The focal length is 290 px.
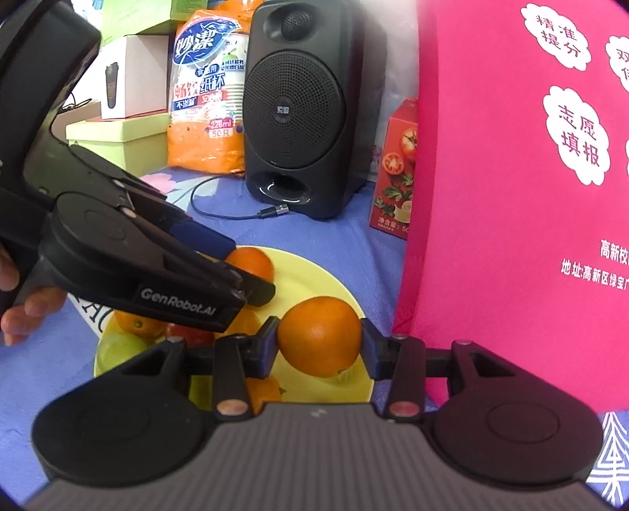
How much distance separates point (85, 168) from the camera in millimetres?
120

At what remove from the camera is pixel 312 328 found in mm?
114

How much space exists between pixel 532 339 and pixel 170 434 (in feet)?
0.551

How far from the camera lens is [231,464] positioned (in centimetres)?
3.9

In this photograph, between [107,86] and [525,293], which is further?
[107,86]

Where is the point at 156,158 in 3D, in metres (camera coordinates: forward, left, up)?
(0.386, 0.248, 0.143)

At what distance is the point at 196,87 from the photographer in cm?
33.1

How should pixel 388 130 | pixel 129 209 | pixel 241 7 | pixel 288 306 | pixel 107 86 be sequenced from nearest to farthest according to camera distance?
pixel 129 209 → pixel 288 306 → pixel 388 130 → pixel 241 7 → pixel 107 86

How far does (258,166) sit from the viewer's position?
29.9cm

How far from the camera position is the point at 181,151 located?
14.37 inches

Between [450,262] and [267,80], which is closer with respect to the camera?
[450,262]

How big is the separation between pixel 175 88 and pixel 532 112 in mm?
419

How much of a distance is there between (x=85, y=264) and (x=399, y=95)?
1.180 ft

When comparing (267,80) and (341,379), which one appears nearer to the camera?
(341,379)

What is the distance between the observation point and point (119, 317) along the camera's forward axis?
15.2 cm

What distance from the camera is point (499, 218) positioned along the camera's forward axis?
0.127 metres

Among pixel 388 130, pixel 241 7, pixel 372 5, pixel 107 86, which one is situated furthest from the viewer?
pixel 107 86

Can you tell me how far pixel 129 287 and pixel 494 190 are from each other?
0.167 m

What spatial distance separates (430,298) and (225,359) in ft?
0.307

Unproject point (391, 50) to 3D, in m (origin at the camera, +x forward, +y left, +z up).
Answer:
(0.283, -0.089, 0.244)

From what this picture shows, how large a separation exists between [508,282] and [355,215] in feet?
0.635

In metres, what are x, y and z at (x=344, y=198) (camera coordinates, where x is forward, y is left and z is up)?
(0.294, -0.027, 0.054)

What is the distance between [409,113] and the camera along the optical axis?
0.228 meters
